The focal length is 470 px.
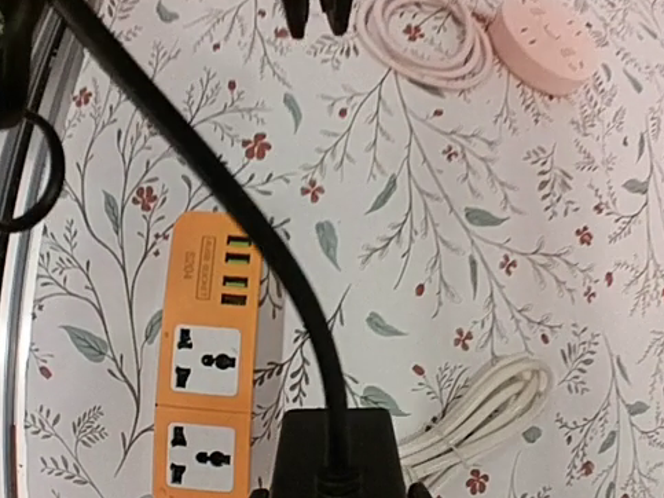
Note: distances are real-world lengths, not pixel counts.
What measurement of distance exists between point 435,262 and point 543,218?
3.88 inches

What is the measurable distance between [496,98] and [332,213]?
0.170 metres

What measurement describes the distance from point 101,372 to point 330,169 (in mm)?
187

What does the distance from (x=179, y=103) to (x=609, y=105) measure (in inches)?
14.58

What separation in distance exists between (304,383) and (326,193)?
116 mm

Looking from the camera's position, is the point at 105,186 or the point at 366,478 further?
the point at 105,186

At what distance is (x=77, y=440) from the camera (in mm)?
225

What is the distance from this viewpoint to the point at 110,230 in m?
0.261

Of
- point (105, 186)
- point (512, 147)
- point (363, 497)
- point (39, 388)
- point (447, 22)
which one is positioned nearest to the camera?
point (363, 497)

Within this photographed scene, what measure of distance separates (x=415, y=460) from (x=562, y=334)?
14.2cm

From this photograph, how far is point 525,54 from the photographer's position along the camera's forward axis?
329 mm

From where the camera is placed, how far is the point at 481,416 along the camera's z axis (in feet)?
0.820

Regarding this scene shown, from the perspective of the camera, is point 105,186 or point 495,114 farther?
point 495,114

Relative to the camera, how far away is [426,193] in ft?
1.005

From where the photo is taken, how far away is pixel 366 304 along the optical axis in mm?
279

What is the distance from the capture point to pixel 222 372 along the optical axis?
0.223 m

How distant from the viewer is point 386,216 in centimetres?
29.6

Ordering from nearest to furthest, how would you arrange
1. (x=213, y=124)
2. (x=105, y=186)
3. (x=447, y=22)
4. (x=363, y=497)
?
1. (x=363, y=497)
2. (x=105, y=186)
3. (x=213, y=124)
4. (x=447, y=22)

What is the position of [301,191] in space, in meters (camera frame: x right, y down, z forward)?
(-0.019, -0.035, 0.290)

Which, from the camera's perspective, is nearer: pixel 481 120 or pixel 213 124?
pixel 213 124

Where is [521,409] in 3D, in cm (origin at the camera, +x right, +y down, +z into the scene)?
(11.0, 9.2, 24.6)

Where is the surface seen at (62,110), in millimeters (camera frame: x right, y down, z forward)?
(-183, -95, 274)

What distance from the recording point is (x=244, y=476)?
0.692 ft
